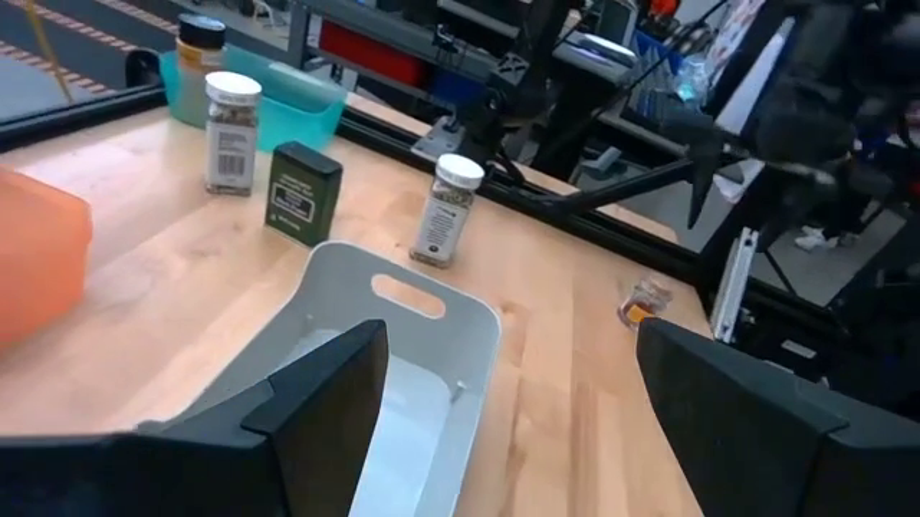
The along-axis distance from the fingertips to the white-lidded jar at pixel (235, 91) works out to 33 centimeters.
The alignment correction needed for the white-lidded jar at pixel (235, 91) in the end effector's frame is 21 centimeters left and 6 centimeters up.
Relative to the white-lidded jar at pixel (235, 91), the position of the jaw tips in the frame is lower.
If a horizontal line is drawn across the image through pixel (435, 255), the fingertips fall below it.
